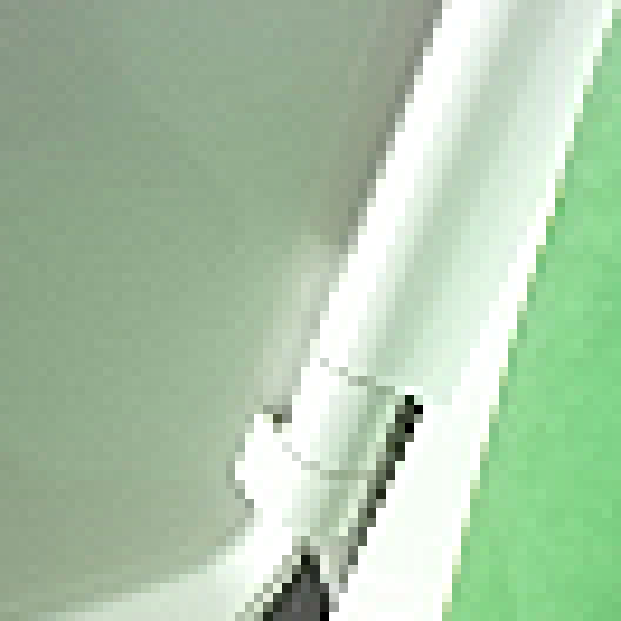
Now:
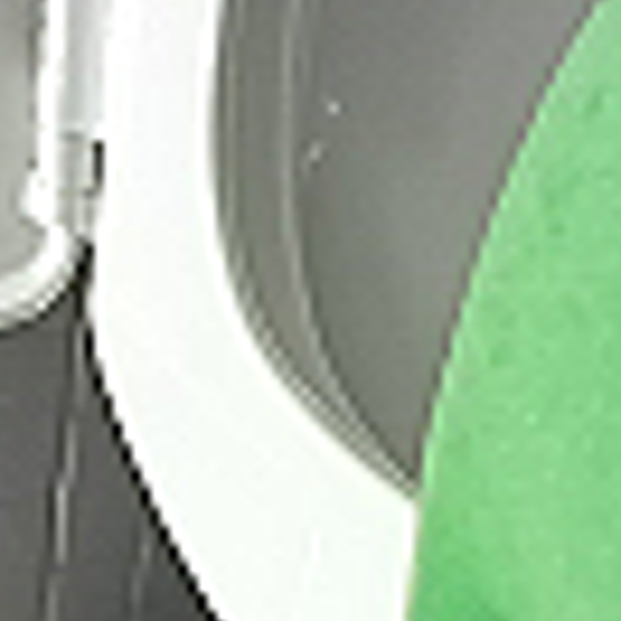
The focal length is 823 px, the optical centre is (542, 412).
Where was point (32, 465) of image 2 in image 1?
hidden
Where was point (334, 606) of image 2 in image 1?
out of view
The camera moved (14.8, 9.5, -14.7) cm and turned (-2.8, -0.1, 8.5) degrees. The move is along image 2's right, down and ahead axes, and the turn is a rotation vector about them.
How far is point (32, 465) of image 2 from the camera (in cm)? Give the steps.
In image 1: hidden, so can't triangulate
Depth ≈ 71.0 cm
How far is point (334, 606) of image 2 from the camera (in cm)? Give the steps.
In image 1: out of view, so can't triangulate
Depth ≈ 23.8 cm
